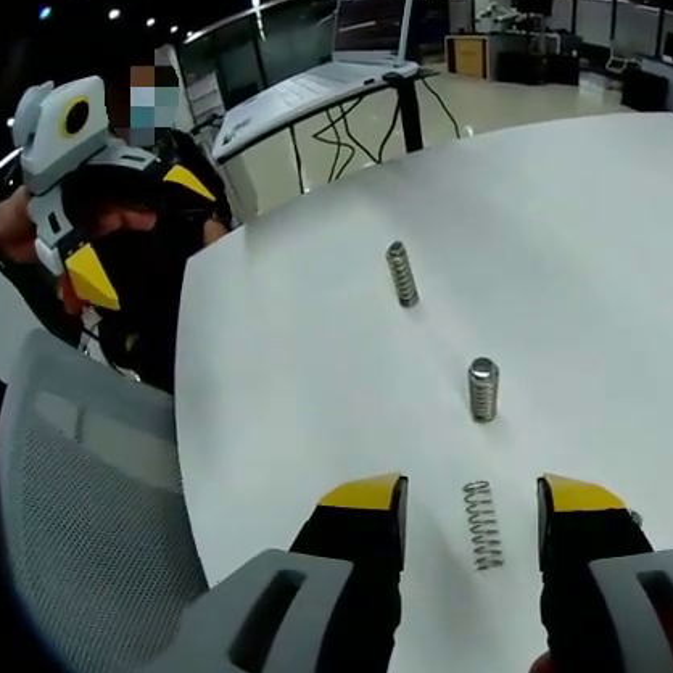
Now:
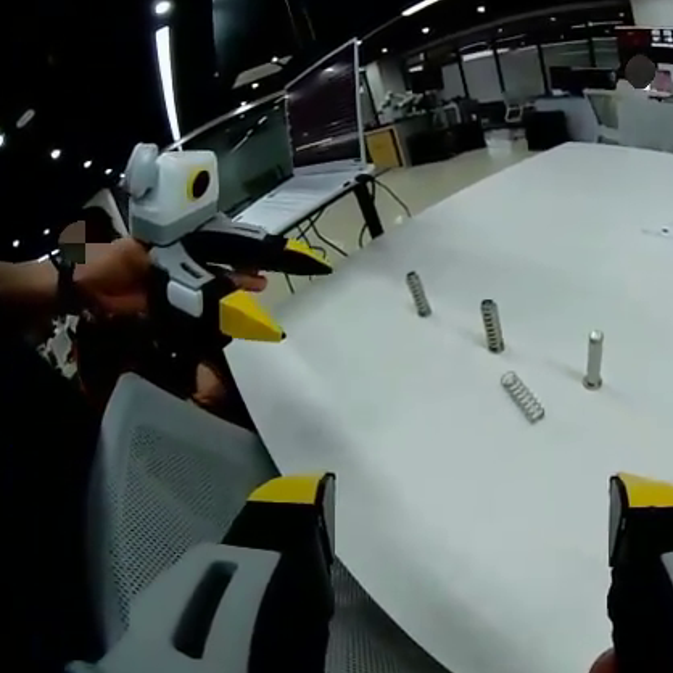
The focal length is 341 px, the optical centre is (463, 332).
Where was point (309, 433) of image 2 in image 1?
[216, 430]
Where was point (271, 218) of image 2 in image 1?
[268, 109]
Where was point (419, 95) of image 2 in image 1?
[522, 15]
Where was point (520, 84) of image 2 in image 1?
[631, 38]
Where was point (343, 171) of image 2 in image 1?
[376, 64]
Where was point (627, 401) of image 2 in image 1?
hidden
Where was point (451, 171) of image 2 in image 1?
[535, 99]
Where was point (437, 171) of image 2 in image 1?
[520, 94]
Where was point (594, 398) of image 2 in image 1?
hidden
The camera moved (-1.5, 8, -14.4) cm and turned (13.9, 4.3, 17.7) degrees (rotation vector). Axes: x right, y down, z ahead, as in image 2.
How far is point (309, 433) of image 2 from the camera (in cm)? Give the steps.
In image 1: (216, 430)
Lens distortion: too large to triangulate
Estimated depth ≈ 31.0 cm
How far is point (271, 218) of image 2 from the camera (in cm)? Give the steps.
In image 1: (268, 109)
Lens distortion: too large to triangulate
Estimated depth ≈ 49.5 cm
